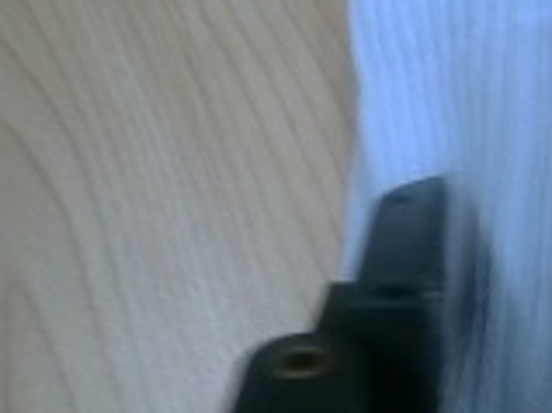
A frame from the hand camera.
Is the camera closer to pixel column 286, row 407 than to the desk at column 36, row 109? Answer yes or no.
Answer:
yes
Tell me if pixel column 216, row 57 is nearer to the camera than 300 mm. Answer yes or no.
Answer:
yes
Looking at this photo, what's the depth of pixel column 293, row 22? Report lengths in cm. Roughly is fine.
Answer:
16 cm
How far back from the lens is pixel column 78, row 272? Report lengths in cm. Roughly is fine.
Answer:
15 cm
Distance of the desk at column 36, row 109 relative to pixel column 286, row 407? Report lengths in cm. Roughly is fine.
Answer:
11 cm
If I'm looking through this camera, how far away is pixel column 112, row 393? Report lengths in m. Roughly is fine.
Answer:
0.14 m
